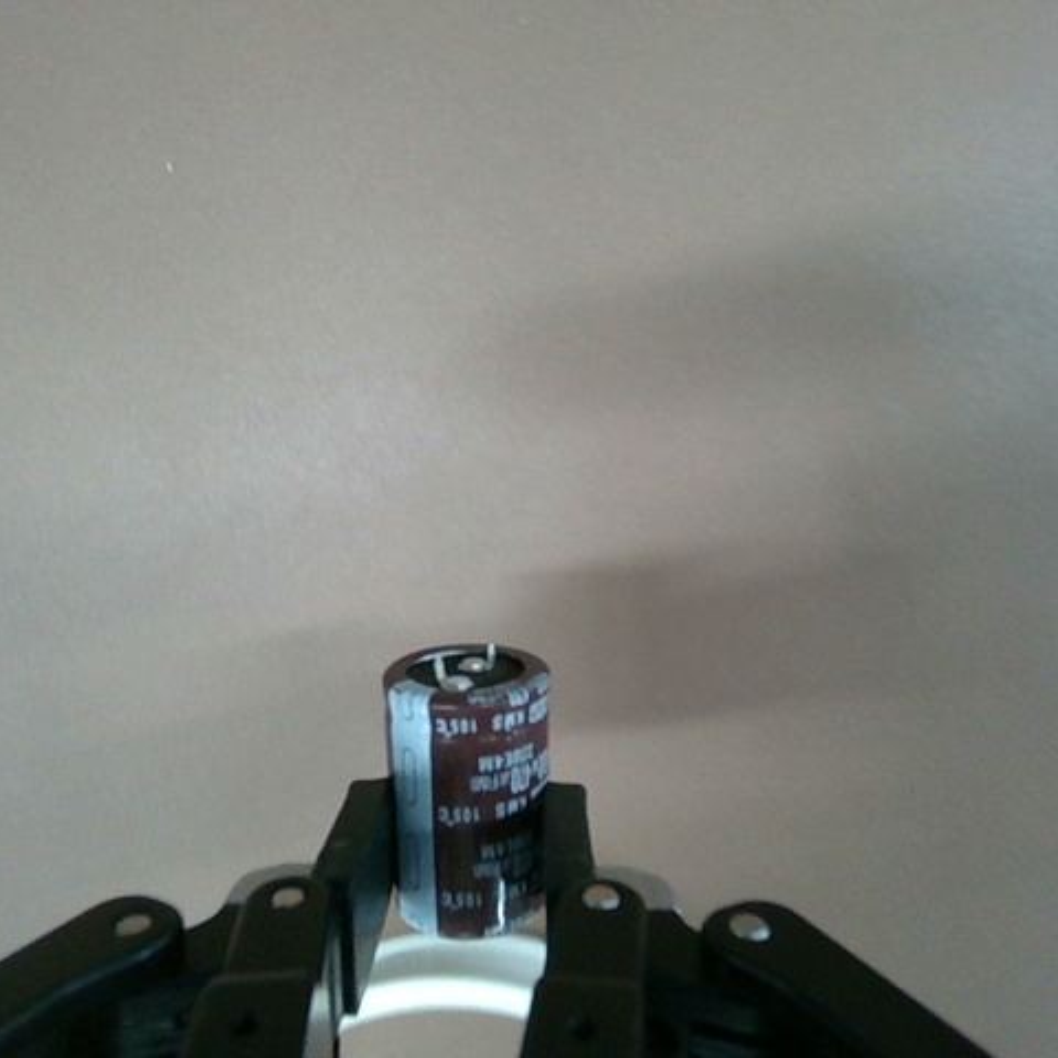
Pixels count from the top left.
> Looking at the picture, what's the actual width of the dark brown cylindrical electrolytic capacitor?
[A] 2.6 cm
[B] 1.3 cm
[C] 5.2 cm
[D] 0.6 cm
A
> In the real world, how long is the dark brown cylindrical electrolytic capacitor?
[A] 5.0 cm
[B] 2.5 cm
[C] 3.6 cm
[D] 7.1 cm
A
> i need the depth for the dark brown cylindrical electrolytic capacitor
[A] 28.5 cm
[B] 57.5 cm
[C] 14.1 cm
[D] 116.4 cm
C
